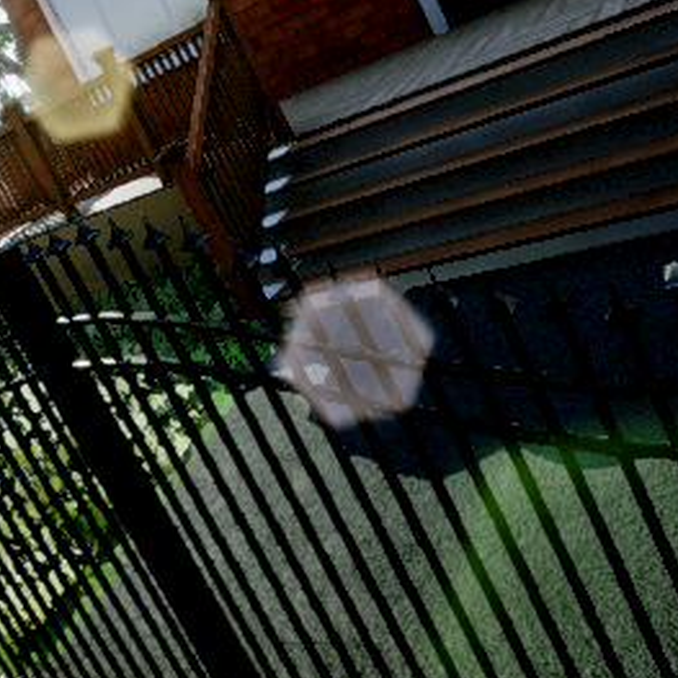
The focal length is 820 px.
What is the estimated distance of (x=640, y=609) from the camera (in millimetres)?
1605

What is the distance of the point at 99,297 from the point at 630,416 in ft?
15.8

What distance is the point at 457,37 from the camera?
19.6 ft

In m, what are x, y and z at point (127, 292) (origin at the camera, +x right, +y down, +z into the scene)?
(-1.67, -0.37, 6.33)

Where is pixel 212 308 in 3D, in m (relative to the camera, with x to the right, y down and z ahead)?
(-0.81, -0.21, 5.20)

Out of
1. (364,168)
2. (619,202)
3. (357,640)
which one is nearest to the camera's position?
(357,640)

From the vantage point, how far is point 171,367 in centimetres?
173

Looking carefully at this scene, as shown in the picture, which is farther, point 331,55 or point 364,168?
point 331,55

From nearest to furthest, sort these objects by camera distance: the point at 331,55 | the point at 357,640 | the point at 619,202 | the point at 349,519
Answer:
the point at 357,640 < the point at 349,519 < the point at 619,202 < the point at 331,55

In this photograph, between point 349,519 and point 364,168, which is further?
point 364,168

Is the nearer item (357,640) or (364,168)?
(357,640)

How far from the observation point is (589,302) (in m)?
3.53

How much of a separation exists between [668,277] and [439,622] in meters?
1.52

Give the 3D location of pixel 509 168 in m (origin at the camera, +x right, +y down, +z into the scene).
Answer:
(0.83, -0.88, 4.27)

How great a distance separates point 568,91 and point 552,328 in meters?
1.36

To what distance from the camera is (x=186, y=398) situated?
4384 mm

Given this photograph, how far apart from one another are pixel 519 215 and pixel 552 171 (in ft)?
0.87

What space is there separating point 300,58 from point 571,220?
154 inches

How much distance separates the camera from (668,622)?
2233 millimetres

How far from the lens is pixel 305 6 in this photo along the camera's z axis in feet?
22.3

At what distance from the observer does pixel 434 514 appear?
2866 mm

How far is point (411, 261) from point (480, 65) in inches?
48.4

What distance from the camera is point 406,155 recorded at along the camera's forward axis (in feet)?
15.2
